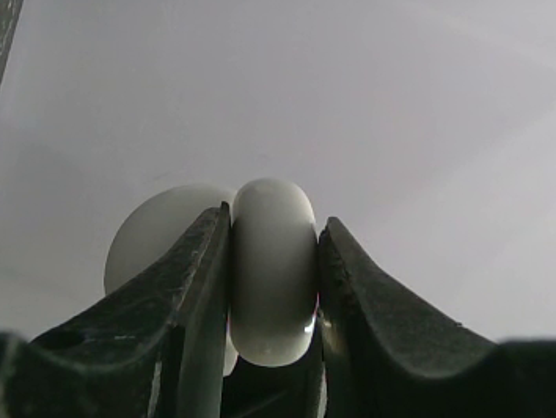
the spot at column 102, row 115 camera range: 71 cm
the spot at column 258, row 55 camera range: 72 cm
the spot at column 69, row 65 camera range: 69 cm
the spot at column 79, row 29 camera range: 68 cm
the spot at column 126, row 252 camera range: 16 cm
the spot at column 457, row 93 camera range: 77 cm
